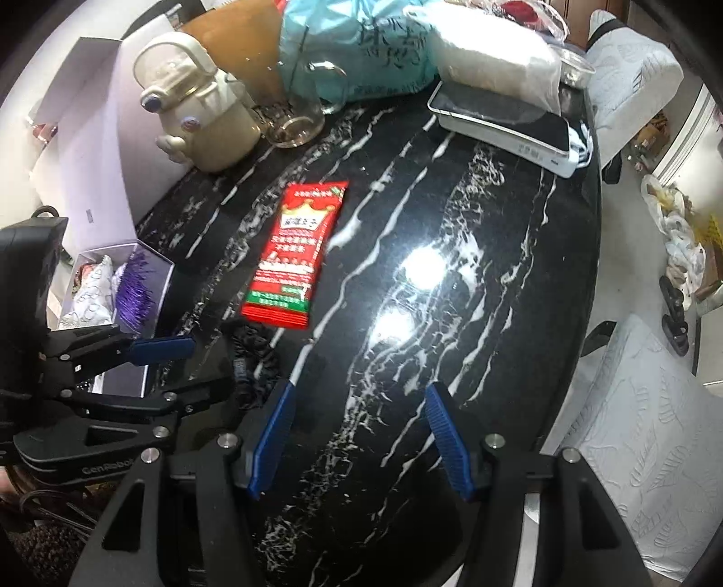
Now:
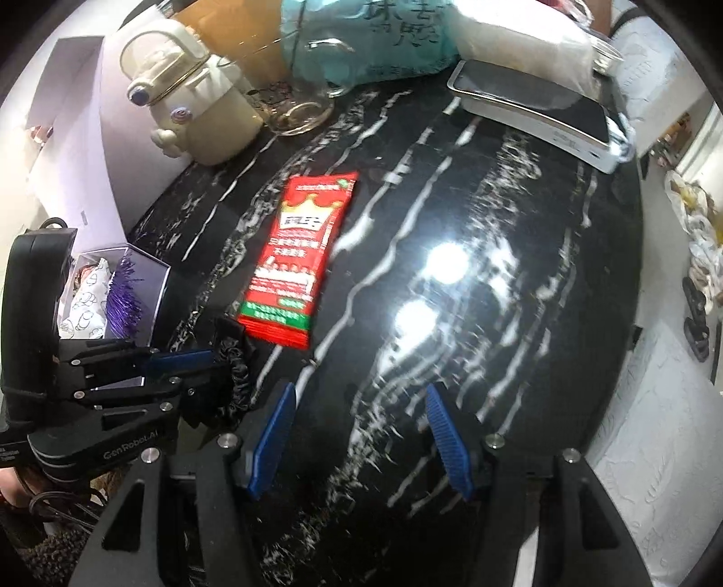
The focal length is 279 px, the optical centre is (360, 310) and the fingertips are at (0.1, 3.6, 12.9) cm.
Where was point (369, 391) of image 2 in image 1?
[361, 362]
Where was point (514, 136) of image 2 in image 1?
[483, 149]
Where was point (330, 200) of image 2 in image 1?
[325, 205]
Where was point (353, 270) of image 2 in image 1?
[345, 263]
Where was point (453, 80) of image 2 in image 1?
[432, 100]
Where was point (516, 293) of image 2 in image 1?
[482, 278]
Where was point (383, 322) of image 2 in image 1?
[372, 305]
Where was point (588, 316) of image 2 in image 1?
[546, 296]
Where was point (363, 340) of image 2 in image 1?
[355, 319]
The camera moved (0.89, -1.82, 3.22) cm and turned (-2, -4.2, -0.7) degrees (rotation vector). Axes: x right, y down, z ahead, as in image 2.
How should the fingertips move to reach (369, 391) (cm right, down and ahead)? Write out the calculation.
Match in image 1: (361, 362)
Lens distortion: small
Without the rotation = (361, 362) rotated by (2, 4.2, 0.7) degrees = (381, 352)
Disparity in y = 352 - 391 = -39 px
Pixels from centre = 352 - 310 = 42 px
Depth = (focal length * move down - pixels from centre * move ahead) / disparity = (279 * (-1.82) - 42 * 3.22) / (-39) = (-507.78 - 135.24) / (-39) = -643.02 / (-39) = 16.5 cm
Right of the camera = (x - centre x) * depth / focal length = (369 - 360) * 16.5 / 279 = 0.5 cm
Down from the camera = (y - centre y) * depth / focal length = (391 - 310) * 16.5 / 279 = 4.8 cm
Offset = (right, down, depth) - fingertips = (0.5, 4.8, 16.5) - (0.1, 3.6, 12.9) = (0.4, 1.2, 3.6) cm
If I closed now, would that point be between the fingertips? no
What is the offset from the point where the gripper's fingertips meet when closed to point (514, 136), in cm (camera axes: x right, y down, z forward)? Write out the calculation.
Match in image 1: (483, 149)
Lens distortion: too large to triangulate
Depth ≈ 17.9 cm
Right of the camera ≈ 13.3 cm
Down from the camera ≈ -15.1 cm
Offset = (right, down, depth) - fingertips = (13.3, -15.1, 17.9) - (0.1, 3.6, 12.9) = (13.2, -18.7, 5.0) cm
If I closed now, would that point be between the fingertips? no
